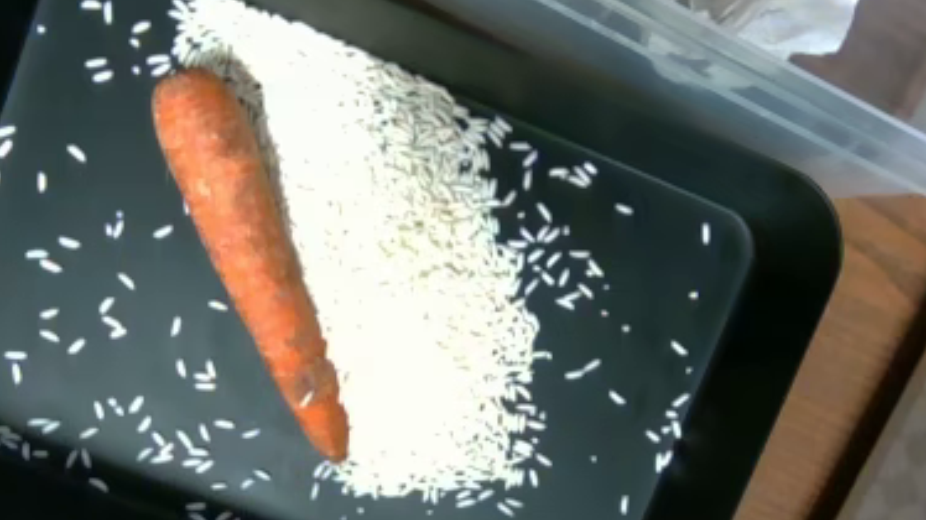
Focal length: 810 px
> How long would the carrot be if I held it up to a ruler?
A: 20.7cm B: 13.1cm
B
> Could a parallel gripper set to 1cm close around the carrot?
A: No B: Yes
A
